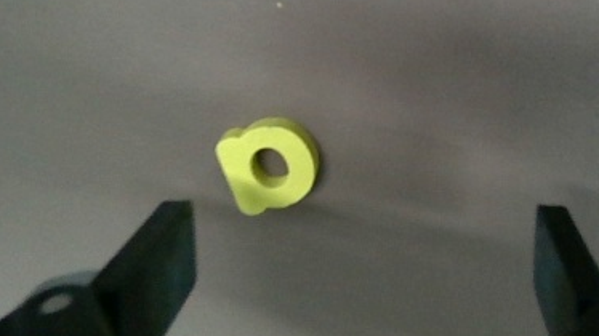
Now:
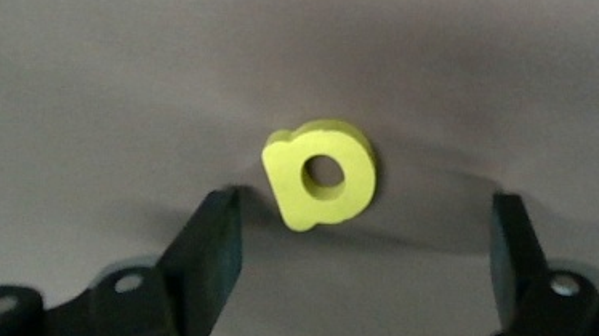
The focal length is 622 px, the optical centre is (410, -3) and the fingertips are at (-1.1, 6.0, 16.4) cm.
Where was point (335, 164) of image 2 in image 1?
[280, 157]
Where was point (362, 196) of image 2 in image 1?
[304, 183]
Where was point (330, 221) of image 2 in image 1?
[278, 206]
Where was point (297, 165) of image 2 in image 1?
[246, 158]
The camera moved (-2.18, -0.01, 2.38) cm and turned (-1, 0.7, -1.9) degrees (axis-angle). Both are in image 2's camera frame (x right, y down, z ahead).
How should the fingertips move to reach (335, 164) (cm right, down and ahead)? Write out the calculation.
Same point in image 1: (280, 157)
Lens distortion: small
Corrected for the turn = (280, 157) rotated by (1, -0.7, 1.9) degrees = (268, 141)
Parallax in x = 268 - 335 = -67 px
Pixels from centre = 268 - 410 = -142 px
Depth = (focal length × move right - pixels from centre × move ahead) / parallax = (622 × (-2.18) - (-142) × 2.38) / (-67) = (-1355.96 - (-337.96)) / (-67) = -1018 / (-67) = 15.2 cm
Right of the camera = (x - centre x) × depth / focal length = (335 - 410) × 15.2 / 622 = -1.8 cm
Down from the camera = (y - centre y) × depth / focal length = (164 - (-3)) × 15.2 / 622 = 4.1 cm
Offset = (right, down, depth) - fingertips = (-1.8, 4.1, 15.2) - (-1.1, 6.0, 16.4) = (-0.7, -1.9, -1.2) cm
Between the fingers? no
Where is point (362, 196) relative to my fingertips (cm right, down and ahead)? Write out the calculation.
Same point in image 1: (304, 183)
Lens distortion: small
Corrected for the turn = (304, 183) rotated by (1, -0.7, 1.9) degrees = (291, 168)
Parallax in x = 291 - 362 = -71 px
Pixels from centre = 291 - 410 = -119 px
Depth = (focal length × move right - pixels from centre × move ahead) / parallax = (622 × (-2.18) - (-119) × 2.38) / (-71) = (-1355.96 - (-283.22)) / (-71) = -1072.74 / (-71) = 15.1 cm
Right of the camera = (x - centre x) × depth / focal length = (362 - 410) × 15.1 / 622 = -1.2 cm
Down from the camera = (y - centre y) × depth / focal length = (196 - (-3)) × 15.1 / 622 = 4.8 cm
Offset = (right, down, depth) - fingertips = (-1.2, 4.8, 15.1) - (-1.1, 6.0, 16.4) = (-0.1, -1.2, -1.3) cm
Between the fingers? maybe
